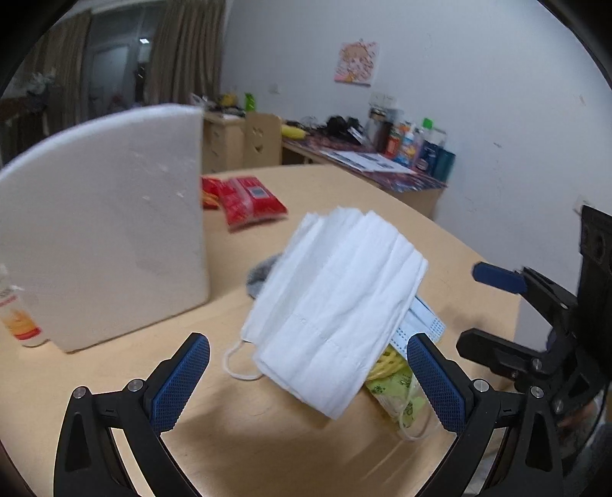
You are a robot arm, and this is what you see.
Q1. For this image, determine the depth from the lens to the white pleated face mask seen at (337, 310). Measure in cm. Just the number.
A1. 12.4

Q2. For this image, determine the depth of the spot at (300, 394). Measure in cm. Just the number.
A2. 10.7

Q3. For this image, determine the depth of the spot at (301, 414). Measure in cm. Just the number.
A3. 14.0

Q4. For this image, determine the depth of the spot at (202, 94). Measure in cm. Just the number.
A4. 240.6

